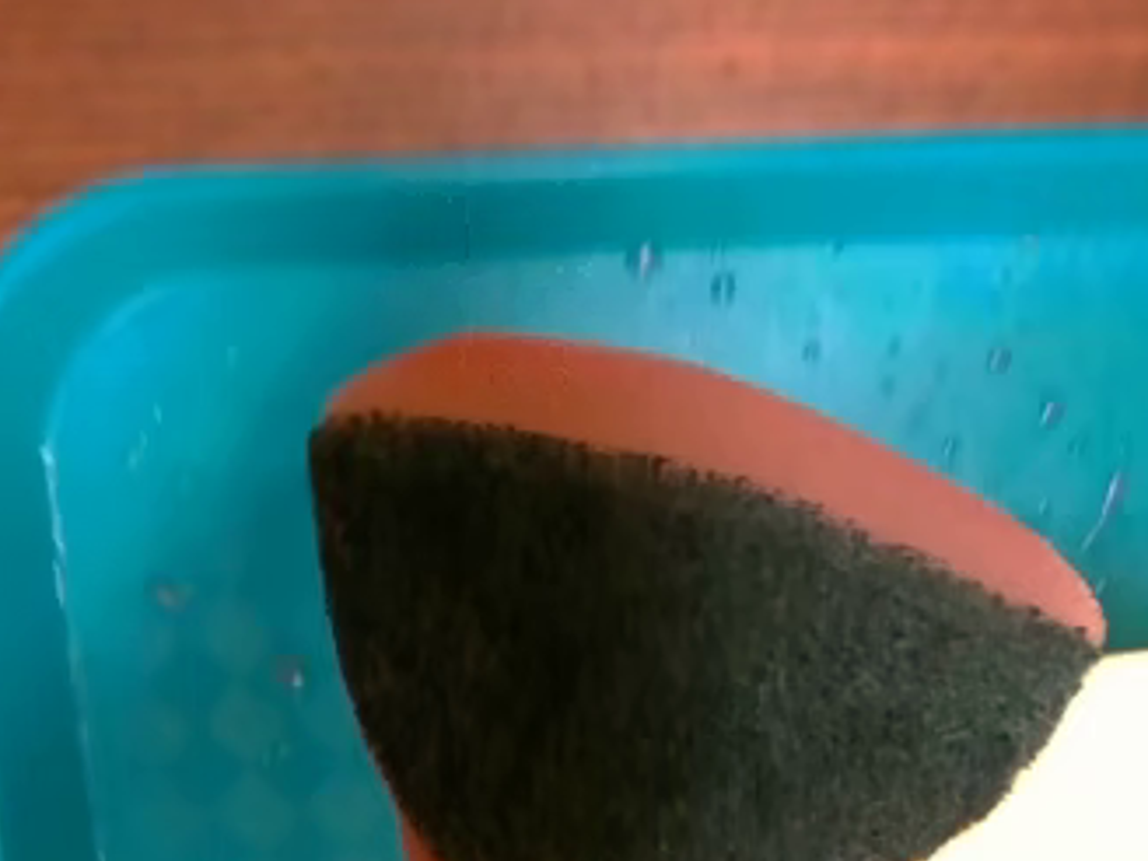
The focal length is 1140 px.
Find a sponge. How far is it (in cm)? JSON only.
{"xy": [705, 684], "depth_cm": 7.8}
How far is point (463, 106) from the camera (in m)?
0.205
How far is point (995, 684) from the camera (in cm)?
8.3
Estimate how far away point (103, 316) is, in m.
0.202
